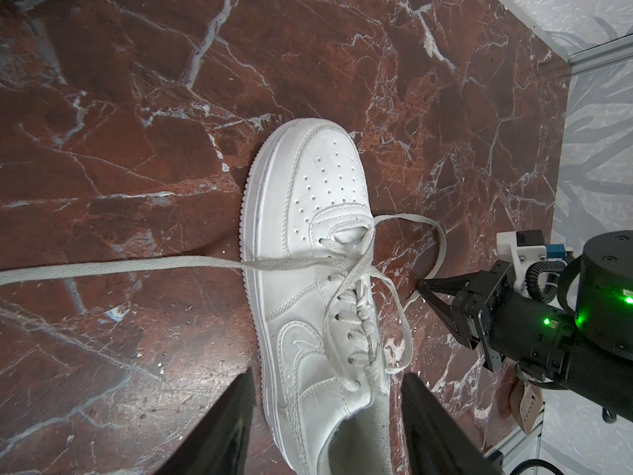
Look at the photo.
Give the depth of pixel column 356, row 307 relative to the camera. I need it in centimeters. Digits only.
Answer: 18.4
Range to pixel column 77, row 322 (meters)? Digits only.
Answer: 0.177
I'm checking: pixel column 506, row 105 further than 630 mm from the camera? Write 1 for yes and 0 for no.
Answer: 0
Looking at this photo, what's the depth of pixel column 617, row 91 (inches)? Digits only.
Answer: 20.2
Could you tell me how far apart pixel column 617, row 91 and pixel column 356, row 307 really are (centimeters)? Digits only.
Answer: 74.1
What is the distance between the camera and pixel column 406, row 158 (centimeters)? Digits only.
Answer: 31.0
